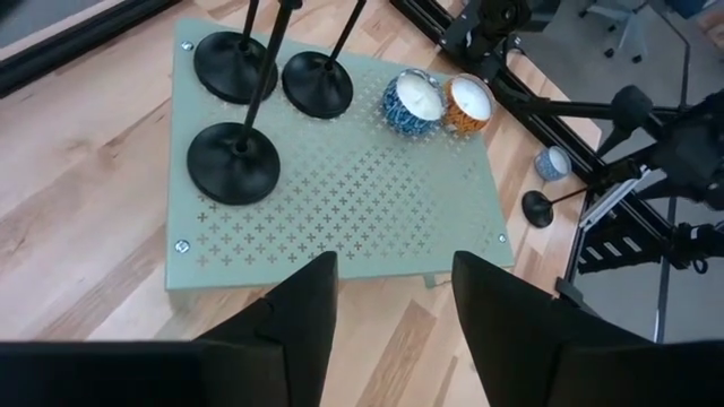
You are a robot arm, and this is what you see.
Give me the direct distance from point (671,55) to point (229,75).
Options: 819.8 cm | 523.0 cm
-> 523.0 cm
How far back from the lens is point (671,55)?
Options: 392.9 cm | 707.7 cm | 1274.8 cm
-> 392.9 cm
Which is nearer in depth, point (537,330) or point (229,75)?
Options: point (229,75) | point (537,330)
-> point (537,330)
